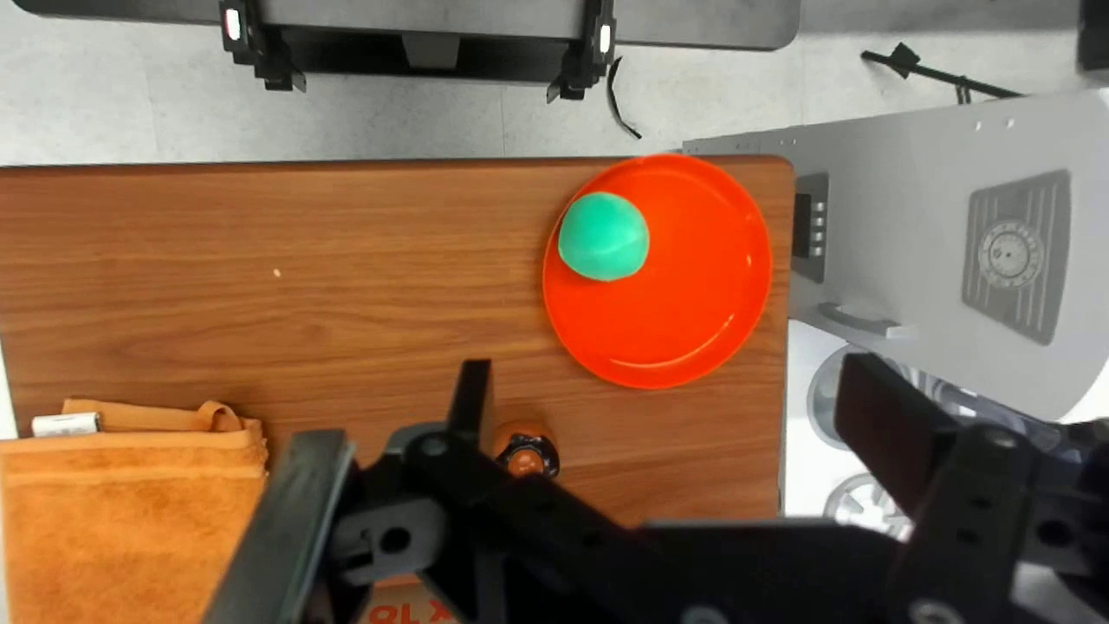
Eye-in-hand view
The towel @ 131,520 — depth? [inches]
18 inches

is the ball @ 603,236 over 5 inches wide
Answer yes or no.
no

How far is the ball @ 603,236 from where the picture was taken? [inches]
17 inches

